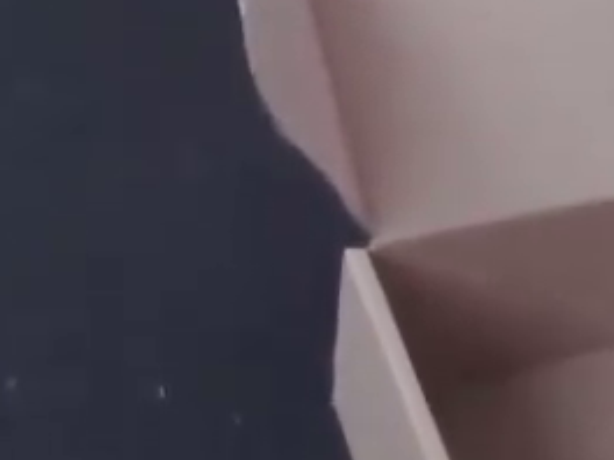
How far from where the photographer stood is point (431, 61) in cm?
38.4

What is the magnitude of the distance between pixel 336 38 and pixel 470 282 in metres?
0.085

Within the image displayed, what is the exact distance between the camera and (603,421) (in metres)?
0.431

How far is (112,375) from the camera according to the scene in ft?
1.427

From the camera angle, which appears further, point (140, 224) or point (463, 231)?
point (140, 224)

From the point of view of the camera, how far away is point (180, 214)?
479mm

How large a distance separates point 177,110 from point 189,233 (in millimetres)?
63

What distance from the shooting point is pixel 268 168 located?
494 millimetres

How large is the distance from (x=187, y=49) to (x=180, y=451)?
187 mm

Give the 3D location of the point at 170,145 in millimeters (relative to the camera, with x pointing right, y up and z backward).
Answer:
(-53, 33, -499)

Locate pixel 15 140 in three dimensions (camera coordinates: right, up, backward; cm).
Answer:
(-11.7, 3.7, -49.8)

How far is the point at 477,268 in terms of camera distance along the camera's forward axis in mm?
385

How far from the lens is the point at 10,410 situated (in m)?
0.424

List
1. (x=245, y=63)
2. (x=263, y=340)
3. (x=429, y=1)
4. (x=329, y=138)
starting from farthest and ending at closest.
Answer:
(x=245, y=63) → (x=263, y=340) → (x=429, y=1) → (x=329, y=138)

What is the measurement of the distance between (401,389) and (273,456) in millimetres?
94

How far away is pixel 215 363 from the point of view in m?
0.439

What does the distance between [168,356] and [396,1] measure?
0.476ft

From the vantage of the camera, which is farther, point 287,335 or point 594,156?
point 287,335

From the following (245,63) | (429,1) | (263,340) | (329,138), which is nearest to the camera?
(329,138)

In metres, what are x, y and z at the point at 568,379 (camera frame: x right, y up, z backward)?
(0.091, -0.052, -0.441)

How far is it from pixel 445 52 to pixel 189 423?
14.9cm

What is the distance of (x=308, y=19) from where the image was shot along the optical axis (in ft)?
1.185

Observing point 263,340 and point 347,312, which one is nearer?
point 347,312
